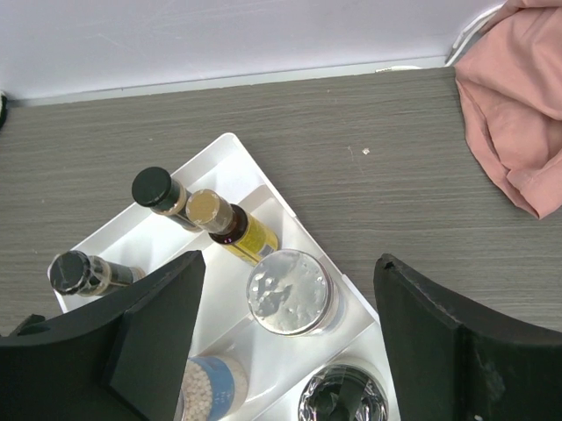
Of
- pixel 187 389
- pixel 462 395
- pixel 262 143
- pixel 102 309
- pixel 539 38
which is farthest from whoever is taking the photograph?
pixel 262 143

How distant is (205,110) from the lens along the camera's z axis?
50.8 centimetres

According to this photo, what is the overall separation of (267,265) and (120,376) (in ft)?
0.597

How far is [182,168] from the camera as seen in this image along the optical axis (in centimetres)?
44.2

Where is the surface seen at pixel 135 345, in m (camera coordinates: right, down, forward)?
(-0.034, 0.032, 0.090)

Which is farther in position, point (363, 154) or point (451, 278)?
point (363, 154)

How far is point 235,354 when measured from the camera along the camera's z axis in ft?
1.298

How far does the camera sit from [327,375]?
268 mm

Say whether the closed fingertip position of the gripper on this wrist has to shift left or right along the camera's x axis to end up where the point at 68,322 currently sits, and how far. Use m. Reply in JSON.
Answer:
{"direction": "left", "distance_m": 0.047}

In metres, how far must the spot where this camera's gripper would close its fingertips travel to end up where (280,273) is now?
0.111

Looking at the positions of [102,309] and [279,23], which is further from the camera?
[279,23]

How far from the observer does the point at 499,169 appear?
0.387 m

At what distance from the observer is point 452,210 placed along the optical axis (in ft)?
1.282

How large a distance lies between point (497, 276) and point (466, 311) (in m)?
0.327

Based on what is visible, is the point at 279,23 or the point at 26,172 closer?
the point at 279,23

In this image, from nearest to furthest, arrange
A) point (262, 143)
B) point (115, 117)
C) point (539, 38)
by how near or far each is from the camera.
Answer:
point (539, 38) < point (262, 143) < point (115, 117)

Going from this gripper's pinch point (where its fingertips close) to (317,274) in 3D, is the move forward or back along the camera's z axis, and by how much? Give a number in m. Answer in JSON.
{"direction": "forward", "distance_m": 0.102}

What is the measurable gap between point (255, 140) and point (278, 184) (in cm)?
6.8

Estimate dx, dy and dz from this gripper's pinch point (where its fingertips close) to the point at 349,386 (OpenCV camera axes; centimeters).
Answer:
(4.5, 10.2, 11.0)

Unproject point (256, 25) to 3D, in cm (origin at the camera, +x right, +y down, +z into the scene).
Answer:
(-2.8, -21.6, 44.7)

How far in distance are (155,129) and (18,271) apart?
25.8 centimetres

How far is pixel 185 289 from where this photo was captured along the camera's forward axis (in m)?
0.129

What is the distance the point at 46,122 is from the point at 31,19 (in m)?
0.155

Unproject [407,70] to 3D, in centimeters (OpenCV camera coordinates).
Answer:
(15.3, -16.9, 45.4)

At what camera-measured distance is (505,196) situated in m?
0.382

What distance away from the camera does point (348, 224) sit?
1.356 ft

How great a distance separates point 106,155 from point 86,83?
0.135 meters
